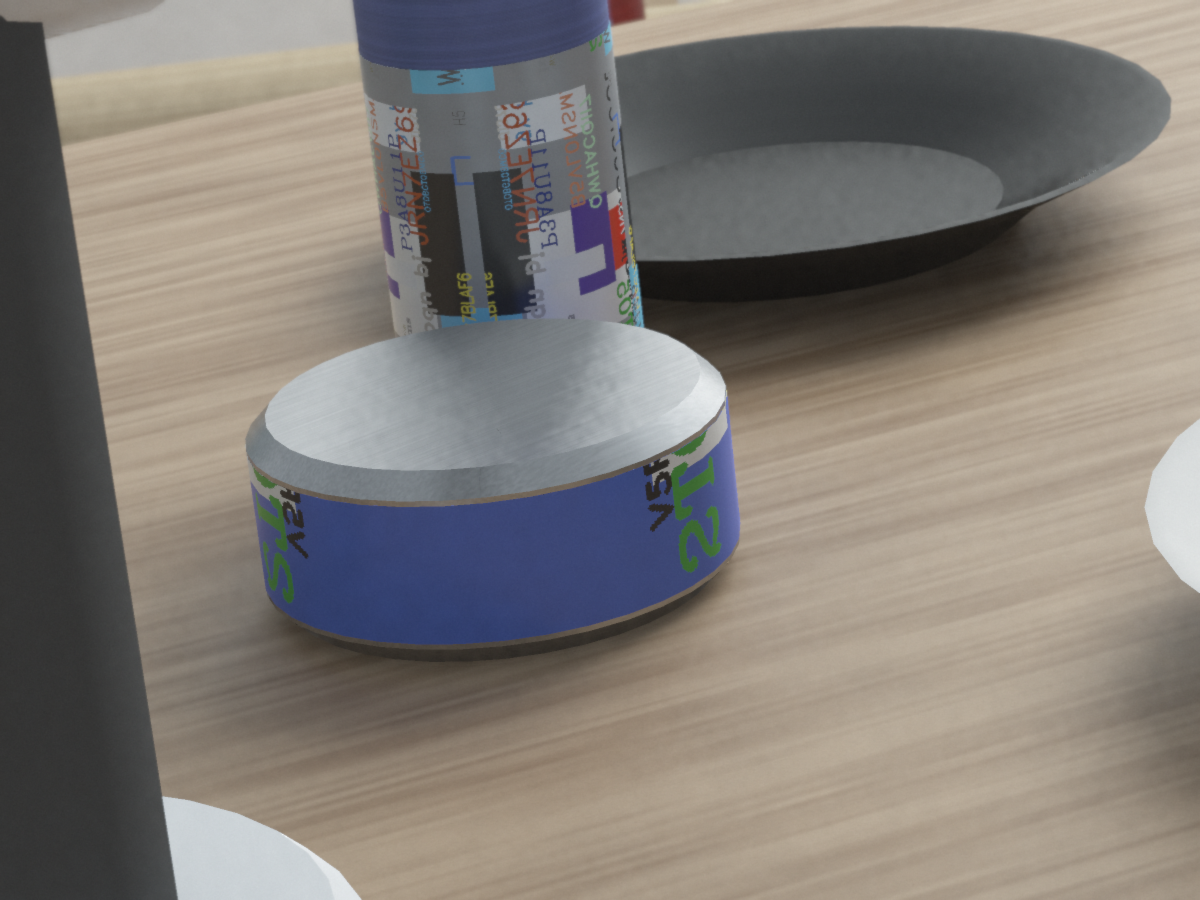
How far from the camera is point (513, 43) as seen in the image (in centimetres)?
81.1

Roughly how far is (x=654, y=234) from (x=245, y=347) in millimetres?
94

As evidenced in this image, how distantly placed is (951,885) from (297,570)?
156 mm

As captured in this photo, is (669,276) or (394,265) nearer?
(394,265)

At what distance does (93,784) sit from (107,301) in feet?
1.38

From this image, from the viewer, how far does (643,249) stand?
37.16 inches

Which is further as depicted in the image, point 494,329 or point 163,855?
point 494,329

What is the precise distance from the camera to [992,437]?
82.5cm

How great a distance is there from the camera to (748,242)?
3.086 ft

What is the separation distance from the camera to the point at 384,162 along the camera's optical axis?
0.83 meters

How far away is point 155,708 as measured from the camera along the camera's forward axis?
2.446 ft

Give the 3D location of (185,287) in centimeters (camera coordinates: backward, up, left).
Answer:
(-96.7, 3.6, 9.1)

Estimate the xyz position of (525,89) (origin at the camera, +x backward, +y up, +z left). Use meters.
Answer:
(-0.815, 0.067, 0.014)

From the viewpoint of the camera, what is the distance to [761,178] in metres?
0.98

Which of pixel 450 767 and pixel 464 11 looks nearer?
pixel 450 767

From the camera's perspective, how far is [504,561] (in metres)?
0.74

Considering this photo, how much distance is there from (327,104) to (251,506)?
281 millimetres
